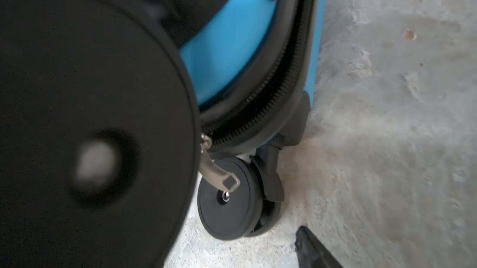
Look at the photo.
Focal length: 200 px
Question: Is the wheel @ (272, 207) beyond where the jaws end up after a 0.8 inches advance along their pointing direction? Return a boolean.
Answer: true

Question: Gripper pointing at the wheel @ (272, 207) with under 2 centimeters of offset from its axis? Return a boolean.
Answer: false

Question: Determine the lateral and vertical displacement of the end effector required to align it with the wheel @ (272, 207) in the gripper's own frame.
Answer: right by 1.5 inches, down by 1.4 inches

